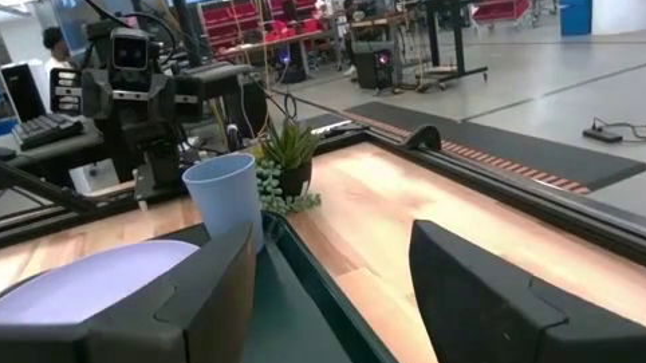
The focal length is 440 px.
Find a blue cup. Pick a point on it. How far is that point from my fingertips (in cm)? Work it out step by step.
Where the fingertips would meet: at (332, 237), depth ≈ 10.9 cm
Blue cup: at (220, 178), depth ≈ 46.3 cm
Ahead = object depth - fingertip depth = 46.3 - 10.9 = 35.4 cm
Right of the fingertips ≈ -8.4 cm
Down from the fingertips ≈ -0.2 cm
Total distance = √(ahead² + right² + down²) = √(35.4² + (-8.4)² + (-0.2)²) = 36.4 cm
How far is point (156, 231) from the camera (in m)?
0.626
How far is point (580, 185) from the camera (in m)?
2.043
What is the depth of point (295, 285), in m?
0.398
